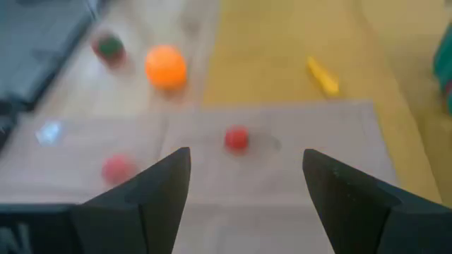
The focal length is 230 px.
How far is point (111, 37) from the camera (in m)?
0.348
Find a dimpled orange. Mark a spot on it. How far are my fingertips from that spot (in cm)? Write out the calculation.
Where the fingertips would meet: pixel (247, 164), depth ≈ 10.9 cm
Dimpled orange: pixel (165, 67), depth ≈ 28.2 cm
Forward = object depth − fingertip depth = 28.2 − 10.9 = 17.3 cm
Right of the fingertips ≈ -8.4 cm
Down from the fingertips ≈ -9.0 cm
Straight-line distance = √(forward² + right² + down²) = √(17.3² + (-8.4)² + (-9.0)²) = 21.2 cm
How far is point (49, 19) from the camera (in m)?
0.518
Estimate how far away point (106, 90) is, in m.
0.336
